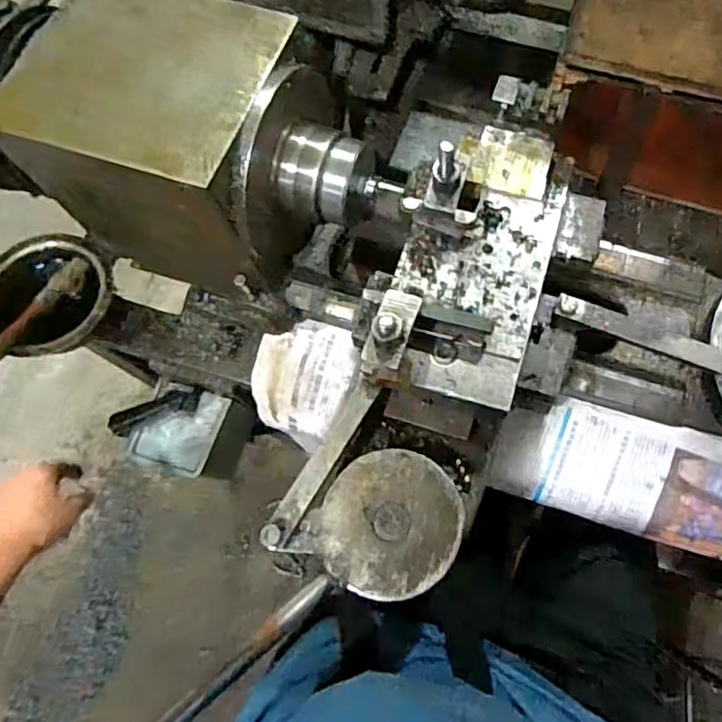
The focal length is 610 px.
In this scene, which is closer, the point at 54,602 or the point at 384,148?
the point at 384,148

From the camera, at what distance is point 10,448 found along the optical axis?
1490 millimetres

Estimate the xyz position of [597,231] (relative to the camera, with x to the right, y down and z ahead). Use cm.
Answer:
(21.4, -11.7, 52.2)

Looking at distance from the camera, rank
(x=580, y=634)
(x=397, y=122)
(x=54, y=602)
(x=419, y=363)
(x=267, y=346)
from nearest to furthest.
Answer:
1. (x=419, y=363)
2. (x=580, y=634)
3. (x=267, y=346)
4. (x=397, y=122)
5. (x=54, y=602)

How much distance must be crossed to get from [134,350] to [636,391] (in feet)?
1.767

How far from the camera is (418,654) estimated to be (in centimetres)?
56.1

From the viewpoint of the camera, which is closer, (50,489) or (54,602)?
(50,489)

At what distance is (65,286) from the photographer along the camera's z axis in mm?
697

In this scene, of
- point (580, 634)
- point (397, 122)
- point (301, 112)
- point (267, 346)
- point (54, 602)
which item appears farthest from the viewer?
point (54, 602)

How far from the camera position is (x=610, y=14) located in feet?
1.540

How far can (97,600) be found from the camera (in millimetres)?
1342

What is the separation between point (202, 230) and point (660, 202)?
0.508 meters

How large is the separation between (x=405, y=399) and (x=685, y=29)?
0.385 metres

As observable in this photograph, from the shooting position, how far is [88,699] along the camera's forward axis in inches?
49.90

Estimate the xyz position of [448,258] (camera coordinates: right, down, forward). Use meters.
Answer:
(0.069, -0.080, 0.469)

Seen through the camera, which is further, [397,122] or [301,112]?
[397,122]

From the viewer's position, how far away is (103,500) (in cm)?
140.7

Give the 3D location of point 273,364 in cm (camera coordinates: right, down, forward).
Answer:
(-8.8, 0.1, 66.4)

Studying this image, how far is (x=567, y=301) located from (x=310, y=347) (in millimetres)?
274

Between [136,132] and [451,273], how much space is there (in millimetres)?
238

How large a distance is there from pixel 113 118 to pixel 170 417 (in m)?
0.378

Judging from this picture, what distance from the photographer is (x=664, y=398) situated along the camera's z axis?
0.487 meters

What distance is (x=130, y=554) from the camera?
4.483ft
